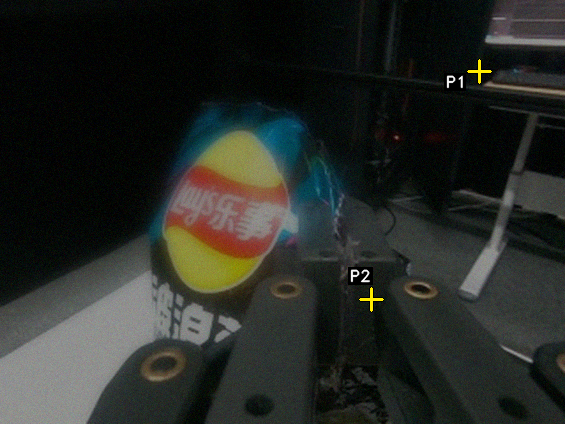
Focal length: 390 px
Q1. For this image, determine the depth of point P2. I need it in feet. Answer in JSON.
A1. {"estimate_ft": 0.3}

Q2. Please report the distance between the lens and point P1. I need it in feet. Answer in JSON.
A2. {"estimate_ft": 4.4}

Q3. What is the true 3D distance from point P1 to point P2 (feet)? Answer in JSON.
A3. {"estimate_ft": 5.0}

